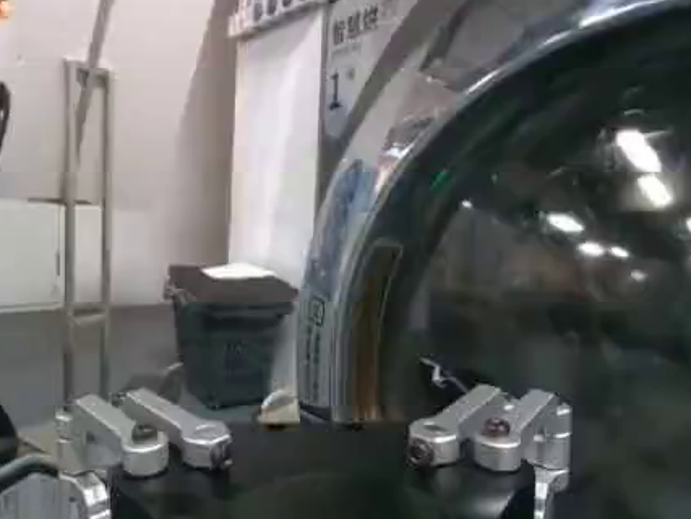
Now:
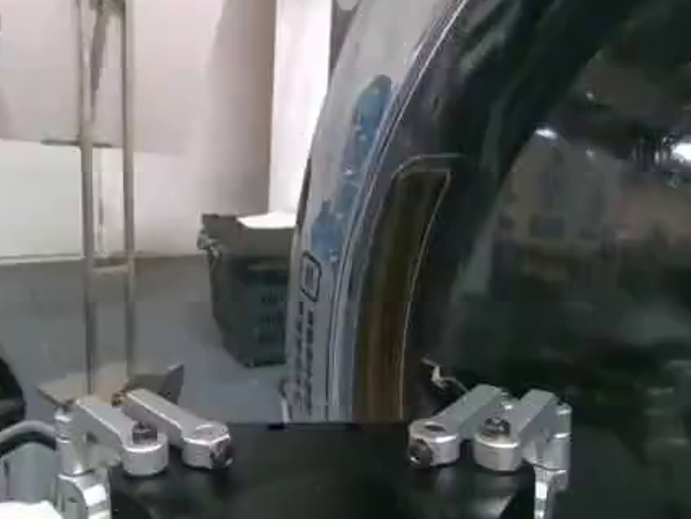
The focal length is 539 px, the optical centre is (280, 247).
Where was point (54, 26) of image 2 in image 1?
[45, 98]
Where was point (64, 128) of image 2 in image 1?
[47, 188]
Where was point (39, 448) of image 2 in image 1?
[44, 478]
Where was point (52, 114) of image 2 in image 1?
[37, 175]
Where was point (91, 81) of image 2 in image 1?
[76, 146]
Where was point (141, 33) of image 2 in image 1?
[121, 103]
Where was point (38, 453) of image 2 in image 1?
[42, 483]
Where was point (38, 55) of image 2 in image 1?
[29, 124]
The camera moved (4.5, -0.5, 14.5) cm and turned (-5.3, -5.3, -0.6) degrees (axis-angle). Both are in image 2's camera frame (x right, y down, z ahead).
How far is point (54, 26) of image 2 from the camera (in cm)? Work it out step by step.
Same point in image 1: (45, 98)
Lens distortion: small
With the camera's turn undone = (45, 98) rotated by (5.3, 5.3, 0.6) degrees = (98, 47)
Parallax in x = 98 − 54 = 44 px
Pixels from centre = 98 − 280 = -182 px
Depth = (focal length × move right − pixels from centre × move ahead) ÷ parallax = (539 × 4.5 − (-182) × 14.5) ÷ 44 = (2425.5 − (-2639)) ÷ 44 = 5064.5 ÷ 44 = 115.1 cm
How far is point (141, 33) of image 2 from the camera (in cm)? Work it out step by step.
Same point in image 1: (121, 103)
Lens distortion: small
With the camera's turn undone = (121, 103) rotated by (5.3, 5.3, 0.6) degrees = (172, 51)
Parallax in x = 172 − 141 = 31 px
Pixels from centre = 172 − 280 = -108 px
Depth = (focal length × move right − pixels from centre × move ahead) ÷ parallax = (539 × 4.5 − (-108) × 14.5) ÷ 31 = (2425.5 − (-1566)) ÷ 31 = 3991.5 ÷ 31 = 128.8 cm
